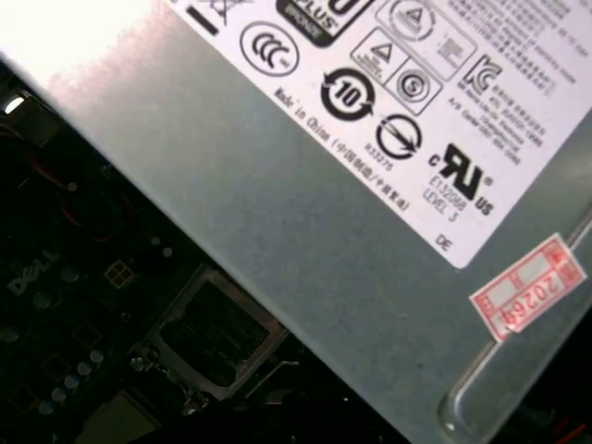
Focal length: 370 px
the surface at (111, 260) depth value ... 0.176 meters
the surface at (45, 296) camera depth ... 0.166 meters
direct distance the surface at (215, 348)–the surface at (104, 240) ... 0.075 meters
